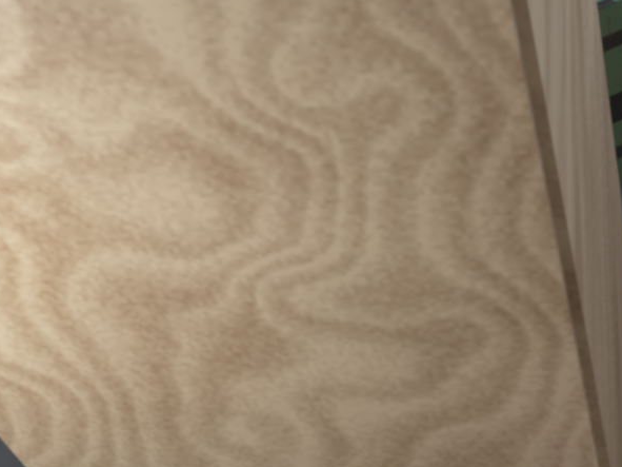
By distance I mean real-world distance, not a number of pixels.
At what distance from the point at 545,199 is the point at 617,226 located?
0.34 metres

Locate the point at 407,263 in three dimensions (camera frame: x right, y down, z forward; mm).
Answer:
(29, 9, 322)

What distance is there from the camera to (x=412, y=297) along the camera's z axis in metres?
0.33

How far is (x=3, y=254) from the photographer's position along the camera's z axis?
13.79 inches

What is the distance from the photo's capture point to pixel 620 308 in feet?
1.86

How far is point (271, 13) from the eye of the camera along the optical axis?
0.26 m

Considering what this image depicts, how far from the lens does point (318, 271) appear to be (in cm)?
33.1

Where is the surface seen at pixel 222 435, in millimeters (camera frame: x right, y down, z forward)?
(-33, 76, 413)

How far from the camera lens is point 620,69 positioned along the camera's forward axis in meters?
0.75

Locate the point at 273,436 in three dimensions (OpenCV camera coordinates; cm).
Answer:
(-1.4, 7.6, 40.8)

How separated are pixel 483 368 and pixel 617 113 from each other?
0.47 metres

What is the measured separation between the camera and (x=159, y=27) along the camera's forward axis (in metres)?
0.27

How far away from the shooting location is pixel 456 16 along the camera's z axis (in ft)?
0.83

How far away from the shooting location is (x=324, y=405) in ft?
1.27
